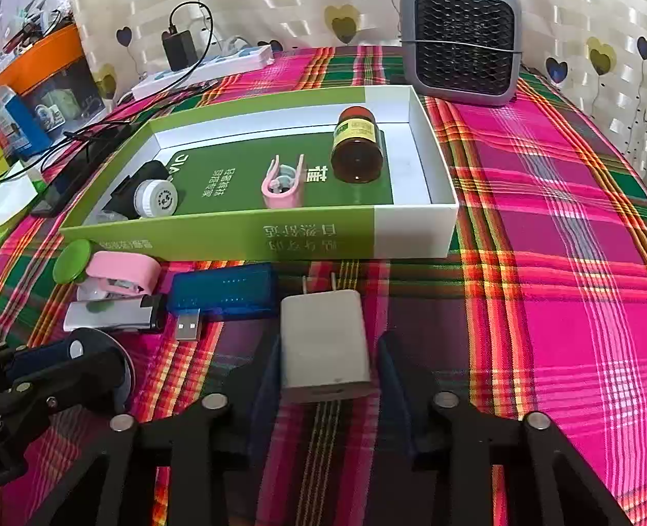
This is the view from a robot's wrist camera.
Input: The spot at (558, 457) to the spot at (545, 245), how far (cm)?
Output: 13.2 centimeters.
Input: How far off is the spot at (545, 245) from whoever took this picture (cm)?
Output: 14.6 centimeters.
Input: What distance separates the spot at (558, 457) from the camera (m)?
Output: 0.049 meters.
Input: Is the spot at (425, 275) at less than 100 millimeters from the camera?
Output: No.
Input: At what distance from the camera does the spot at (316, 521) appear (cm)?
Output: 8.6 centimeters.
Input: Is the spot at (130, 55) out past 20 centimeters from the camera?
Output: Yes.
